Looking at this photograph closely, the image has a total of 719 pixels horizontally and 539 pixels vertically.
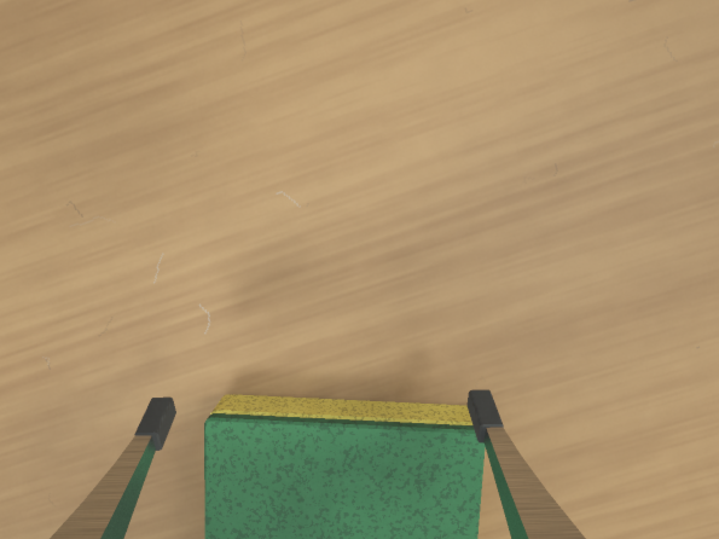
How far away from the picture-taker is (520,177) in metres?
0.206

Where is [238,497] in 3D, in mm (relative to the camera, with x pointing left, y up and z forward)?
(49, -93, 201)

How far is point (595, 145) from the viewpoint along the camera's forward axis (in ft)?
0.668

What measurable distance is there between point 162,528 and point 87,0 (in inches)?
9.23

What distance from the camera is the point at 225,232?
211 millimetres

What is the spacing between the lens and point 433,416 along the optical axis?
0.207 meters

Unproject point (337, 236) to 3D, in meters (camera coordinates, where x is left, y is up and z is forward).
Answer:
(0.009, 0.014, 0.211)

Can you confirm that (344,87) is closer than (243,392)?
Yes

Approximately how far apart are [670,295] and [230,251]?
0.188 metres

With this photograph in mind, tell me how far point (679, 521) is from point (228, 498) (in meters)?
0.201

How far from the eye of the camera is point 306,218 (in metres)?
0.210

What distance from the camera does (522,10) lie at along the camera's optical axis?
19.6 cm

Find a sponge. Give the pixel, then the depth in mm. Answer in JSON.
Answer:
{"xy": [341, 479], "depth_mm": 199}

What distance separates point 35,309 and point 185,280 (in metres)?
0.069

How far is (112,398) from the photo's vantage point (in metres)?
0.223

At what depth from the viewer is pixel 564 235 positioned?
0.209 meters

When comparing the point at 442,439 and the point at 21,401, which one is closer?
the point at 442,439
